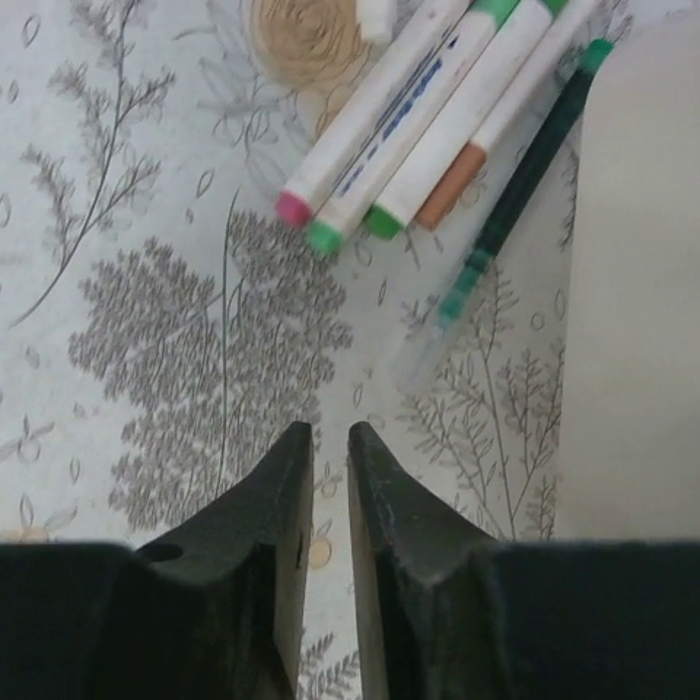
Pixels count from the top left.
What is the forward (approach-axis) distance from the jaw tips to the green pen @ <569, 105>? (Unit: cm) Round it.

13 centimetres

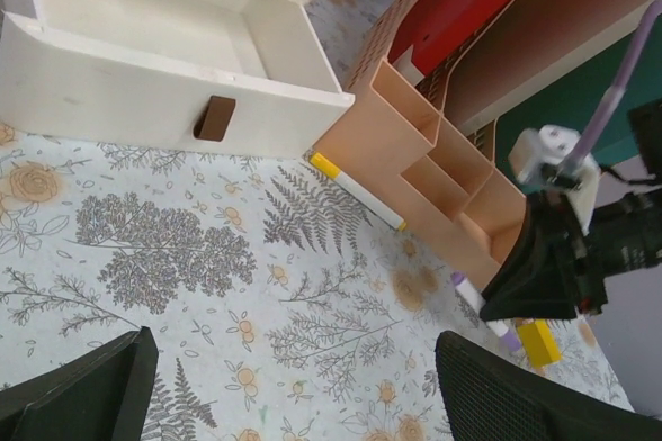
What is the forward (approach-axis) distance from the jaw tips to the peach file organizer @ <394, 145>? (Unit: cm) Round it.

31 centimetres

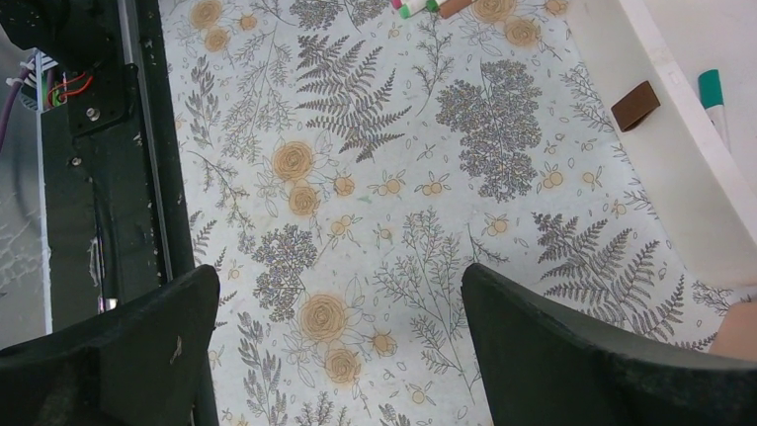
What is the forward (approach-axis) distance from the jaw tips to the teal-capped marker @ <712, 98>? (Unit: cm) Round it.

19 centimetres

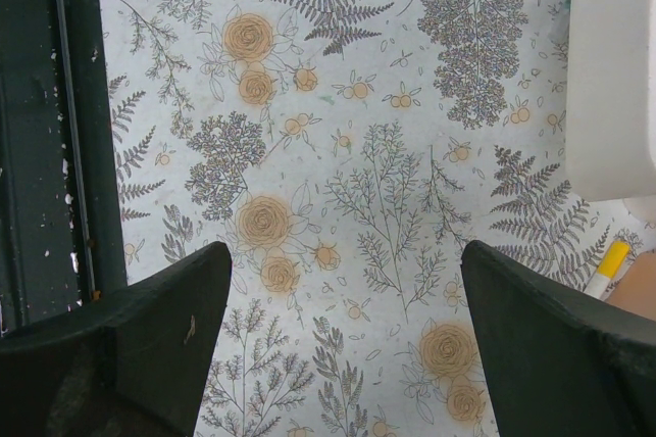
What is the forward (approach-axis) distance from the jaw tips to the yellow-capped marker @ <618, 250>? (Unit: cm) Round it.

10 centimetres

